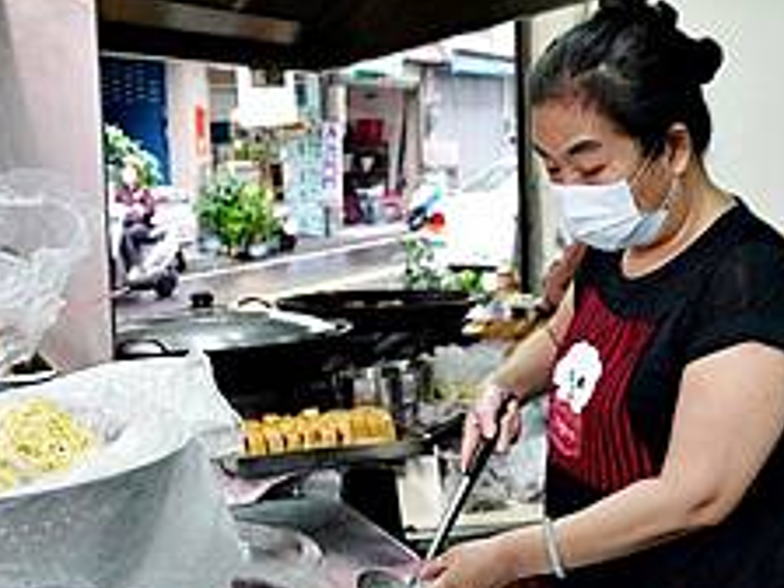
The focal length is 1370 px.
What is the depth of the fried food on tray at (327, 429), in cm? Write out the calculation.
Endpoints: (242, 438), (394, 423)
Physical size ≈ 34.5 cm
Apparent size = √((394 − 242)² + (438 − 423)²) = 153 px
Distance from the camera = focal length × physical size / apparent size = 1370 × 34.5 / 153 = 308.9 cm
